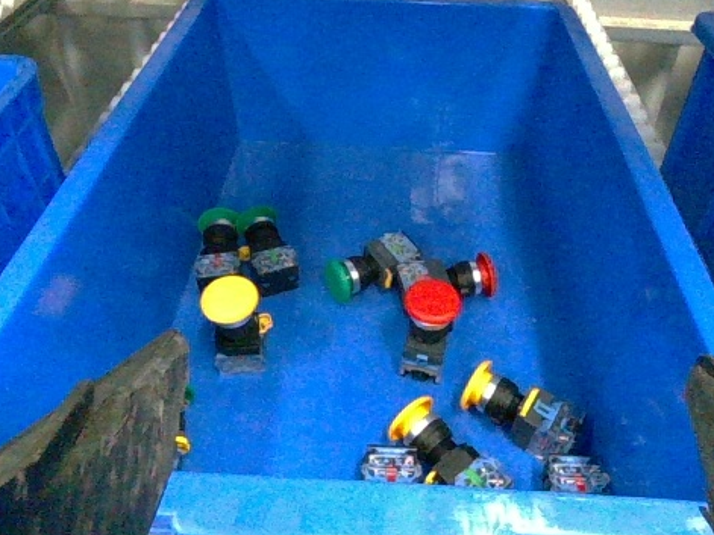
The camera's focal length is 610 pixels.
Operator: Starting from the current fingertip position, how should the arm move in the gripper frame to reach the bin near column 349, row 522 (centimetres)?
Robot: 1.9 cm left, 12.7 cm down, 5.5 cm forward
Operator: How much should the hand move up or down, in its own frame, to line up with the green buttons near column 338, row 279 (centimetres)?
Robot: 21.9 cm down
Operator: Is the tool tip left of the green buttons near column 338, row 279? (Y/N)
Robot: N
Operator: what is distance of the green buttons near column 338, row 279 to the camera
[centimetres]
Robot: ~50.4 cm
